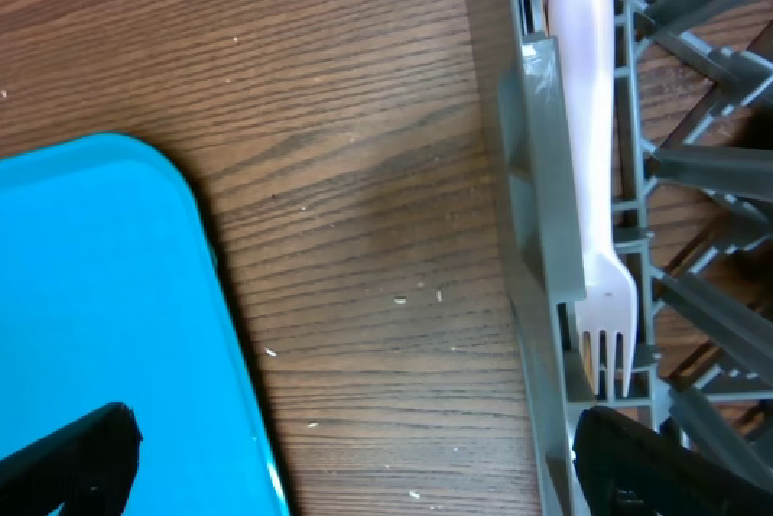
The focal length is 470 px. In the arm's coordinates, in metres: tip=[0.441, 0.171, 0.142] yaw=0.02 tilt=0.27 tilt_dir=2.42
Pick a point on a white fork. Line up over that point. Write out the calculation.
White fork: at (609, 304)
Spot straight below the gripper: (415, 257)
Error right in the image ≈ 0.079 m
Error up in the image ≈ -0.005 m
Image right, in the arm's axes = (cos(yaw), sin(yaw)) = (cos(0.02), sin(0.02)) = (1.000, 0.020)
Image up, in the arm's axes = (-sin(yaw), cos(yaw)) = (-0.020, 1.000)
Move = error right · image right + error up · image up = 0.079 · (1.000, 0.020) + (-0.005) · (-0.020, 1.000) = (0.079, -0.003) m
New position = tip + move = (0.441, 0.171) + (0.079, -0.003) = (0.520, 0.168) m
Length of the move = √(0.079² + (-0.003)²) = 0.079 m
Already lined up (within 0.02 m)? 0.079 ≥ 0.02, so no
